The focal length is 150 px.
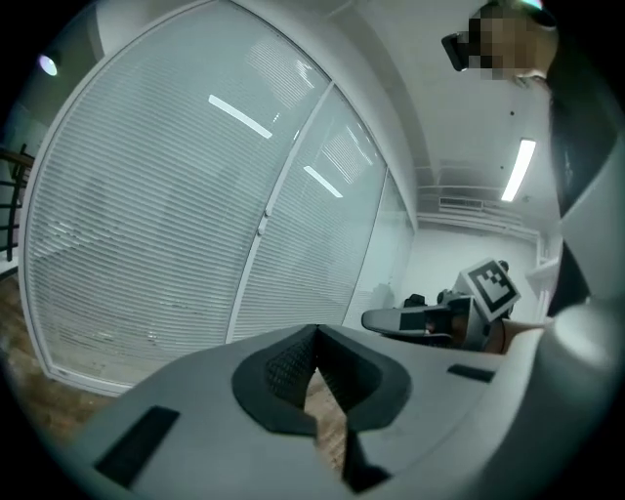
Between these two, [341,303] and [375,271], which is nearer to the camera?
[341,303]

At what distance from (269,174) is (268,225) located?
0.27 meters

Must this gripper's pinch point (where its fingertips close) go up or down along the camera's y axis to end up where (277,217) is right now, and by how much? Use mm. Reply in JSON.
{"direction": "up", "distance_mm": 239}

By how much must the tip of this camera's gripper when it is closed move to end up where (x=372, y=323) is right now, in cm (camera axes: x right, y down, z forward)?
(6.7, 4.1, 6.1)

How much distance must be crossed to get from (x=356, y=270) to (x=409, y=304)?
2.94 metres

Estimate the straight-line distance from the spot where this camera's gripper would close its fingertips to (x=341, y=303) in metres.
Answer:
1.45

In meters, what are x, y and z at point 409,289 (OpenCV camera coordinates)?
(2.549, 1.042, 3.456)

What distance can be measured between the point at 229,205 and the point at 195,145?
316 mm

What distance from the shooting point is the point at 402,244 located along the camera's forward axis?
2794 mm

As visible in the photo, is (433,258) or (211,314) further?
(433,258)

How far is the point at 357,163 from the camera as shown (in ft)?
4.08

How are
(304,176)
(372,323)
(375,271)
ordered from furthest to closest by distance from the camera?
(375,271) → (304,176) → (372,323)

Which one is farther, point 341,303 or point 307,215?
point 341,303

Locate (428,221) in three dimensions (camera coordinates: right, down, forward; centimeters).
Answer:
(306.1, -78.7, 333.2)

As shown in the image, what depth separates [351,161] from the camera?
1169 mm

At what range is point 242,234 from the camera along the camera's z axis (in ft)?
2.25

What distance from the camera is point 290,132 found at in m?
0.73

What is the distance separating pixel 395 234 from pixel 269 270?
2.28 meters

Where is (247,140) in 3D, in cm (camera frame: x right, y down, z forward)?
(-32.9, -55.0, 59.6)

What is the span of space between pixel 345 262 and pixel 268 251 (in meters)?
0.78

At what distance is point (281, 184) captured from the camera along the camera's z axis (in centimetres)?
74.4

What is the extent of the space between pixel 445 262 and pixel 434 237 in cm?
73.5

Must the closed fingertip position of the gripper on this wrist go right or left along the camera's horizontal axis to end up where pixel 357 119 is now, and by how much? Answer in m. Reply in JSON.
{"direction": "right", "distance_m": 0.430}

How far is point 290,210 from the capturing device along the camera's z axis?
84.6 cm

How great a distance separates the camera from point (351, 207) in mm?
1268

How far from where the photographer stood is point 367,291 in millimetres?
1888

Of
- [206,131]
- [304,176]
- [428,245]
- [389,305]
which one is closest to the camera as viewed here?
[206,131]
